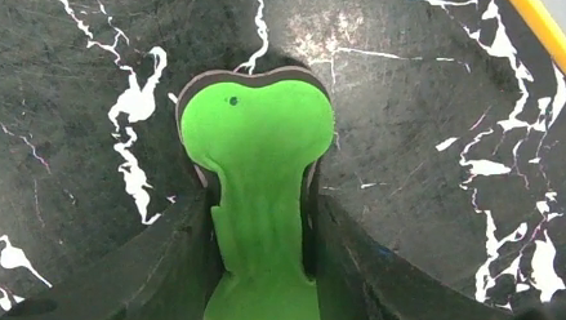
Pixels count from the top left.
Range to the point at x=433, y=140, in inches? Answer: 6.3 in
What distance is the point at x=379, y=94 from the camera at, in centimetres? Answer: 15.1 cm
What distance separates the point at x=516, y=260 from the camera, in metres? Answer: 0.182 m
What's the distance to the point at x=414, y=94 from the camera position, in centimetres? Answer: 15.3 cm
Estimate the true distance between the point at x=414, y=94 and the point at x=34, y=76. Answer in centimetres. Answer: 9.9 cm
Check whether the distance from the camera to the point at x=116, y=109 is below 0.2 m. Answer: yes
